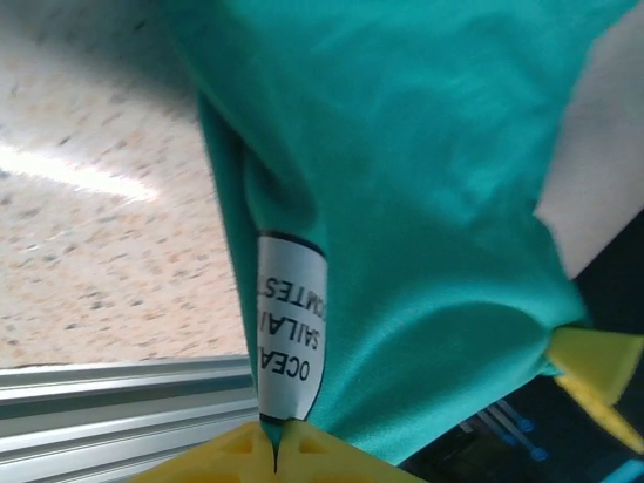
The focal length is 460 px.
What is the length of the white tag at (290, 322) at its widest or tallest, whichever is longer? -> 0.037m
